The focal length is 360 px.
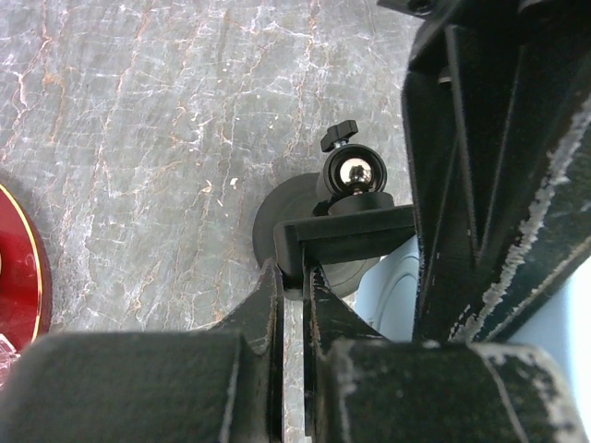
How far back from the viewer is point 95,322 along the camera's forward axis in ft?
0.997

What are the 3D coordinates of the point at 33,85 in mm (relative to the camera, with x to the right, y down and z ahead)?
(-262, -135, 352)

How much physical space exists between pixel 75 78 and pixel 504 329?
42.1cm

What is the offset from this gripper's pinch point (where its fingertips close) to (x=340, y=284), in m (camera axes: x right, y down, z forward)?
(0.034, 0.033, 0.151)

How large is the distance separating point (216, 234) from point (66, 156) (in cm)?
16.2

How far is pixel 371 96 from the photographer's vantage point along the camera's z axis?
353 millimetres

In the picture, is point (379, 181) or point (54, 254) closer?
point (379, 181)

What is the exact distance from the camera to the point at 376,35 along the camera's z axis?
36.8cm

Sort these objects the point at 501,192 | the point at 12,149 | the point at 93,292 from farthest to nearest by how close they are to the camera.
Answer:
the point at 12,149, the point at 93,292, the point at 501,192

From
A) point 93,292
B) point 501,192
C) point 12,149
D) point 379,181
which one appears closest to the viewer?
point 501,192

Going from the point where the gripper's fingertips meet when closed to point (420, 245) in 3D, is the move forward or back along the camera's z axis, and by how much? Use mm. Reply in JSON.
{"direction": "back", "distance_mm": 57}

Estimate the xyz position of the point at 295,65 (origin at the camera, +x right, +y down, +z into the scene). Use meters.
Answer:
(-0.006, -0.156, 0.359)

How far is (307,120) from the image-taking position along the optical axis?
347 mm

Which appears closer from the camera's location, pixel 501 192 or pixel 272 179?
pixel 501 192

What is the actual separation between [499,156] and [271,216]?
254 millimetres

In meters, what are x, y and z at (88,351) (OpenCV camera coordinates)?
(-0.020, 0.012, 0.034)

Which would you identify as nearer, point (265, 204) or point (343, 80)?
point (265, 204)

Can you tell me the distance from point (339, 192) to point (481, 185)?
0.097 metres

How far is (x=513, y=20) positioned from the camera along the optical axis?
0.219 ft

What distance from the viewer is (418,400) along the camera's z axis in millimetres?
31

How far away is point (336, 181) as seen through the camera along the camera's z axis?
166 millimetres

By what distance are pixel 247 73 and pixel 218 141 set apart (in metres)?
0.077

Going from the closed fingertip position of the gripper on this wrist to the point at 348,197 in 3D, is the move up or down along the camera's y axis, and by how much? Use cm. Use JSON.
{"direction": "up", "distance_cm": 3.0}

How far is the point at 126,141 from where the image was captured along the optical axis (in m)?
0.340

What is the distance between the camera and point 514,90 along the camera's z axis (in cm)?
6.8

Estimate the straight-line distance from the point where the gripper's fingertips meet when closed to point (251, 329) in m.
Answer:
0.070

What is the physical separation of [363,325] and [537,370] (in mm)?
51
